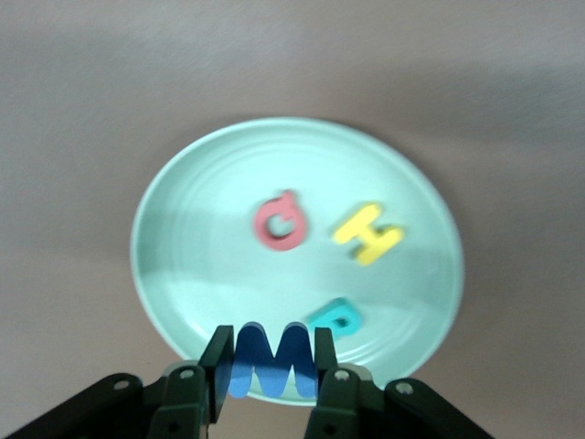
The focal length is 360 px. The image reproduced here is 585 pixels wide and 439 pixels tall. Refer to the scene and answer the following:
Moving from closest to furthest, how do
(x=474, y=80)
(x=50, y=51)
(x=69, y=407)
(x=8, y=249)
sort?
(x=69, y=407), (x=474, y=80), (x=50, y=51), (x=8, y=249)

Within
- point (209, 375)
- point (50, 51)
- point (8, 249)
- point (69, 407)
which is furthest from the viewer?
point (8, 249)

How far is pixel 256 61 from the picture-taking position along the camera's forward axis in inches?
7.60

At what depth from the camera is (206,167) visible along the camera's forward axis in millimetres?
209

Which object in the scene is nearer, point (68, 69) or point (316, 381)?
point (316, 381)

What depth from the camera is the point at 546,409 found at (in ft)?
0.85

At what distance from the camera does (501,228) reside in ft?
0.69

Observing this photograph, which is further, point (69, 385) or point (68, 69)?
point (69, 385)

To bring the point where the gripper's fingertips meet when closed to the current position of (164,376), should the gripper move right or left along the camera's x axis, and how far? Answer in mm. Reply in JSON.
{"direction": "left", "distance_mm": 35}

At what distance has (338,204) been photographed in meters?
0.21

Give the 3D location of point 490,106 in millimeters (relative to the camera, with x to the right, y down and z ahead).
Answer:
(103, -62, 185)

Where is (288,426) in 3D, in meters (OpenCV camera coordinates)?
(-0.006, 0.177, 0.306)

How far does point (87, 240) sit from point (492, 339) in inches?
11.64

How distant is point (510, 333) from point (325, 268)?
0.439ft

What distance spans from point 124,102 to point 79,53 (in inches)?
1.41

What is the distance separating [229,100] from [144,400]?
15.7 cm

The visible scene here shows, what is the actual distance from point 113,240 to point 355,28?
210 millimetres

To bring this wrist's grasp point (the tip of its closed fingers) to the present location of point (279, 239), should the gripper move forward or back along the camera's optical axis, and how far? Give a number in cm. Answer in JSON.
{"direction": "forward", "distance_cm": 6.0}

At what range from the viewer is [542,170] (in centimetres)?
19.4

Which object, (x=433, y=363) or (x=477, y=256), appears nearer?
(x=477, y=256)

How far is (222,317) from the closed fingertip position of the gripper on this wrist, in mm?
103

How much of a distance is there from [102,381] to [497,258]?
217 millimetres

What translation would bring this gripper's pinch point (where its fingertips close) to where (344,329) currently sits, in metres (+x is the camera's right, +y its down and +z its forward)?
(0.044, 0.011, 0.078)

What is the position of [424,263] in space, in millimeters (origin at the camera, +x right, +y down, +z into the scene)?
(79, 25, 216)

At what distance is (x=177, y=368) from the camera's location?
12.1 cm

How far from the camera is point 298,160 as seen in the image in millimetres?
206

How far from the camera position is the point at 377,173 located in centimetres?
19.9
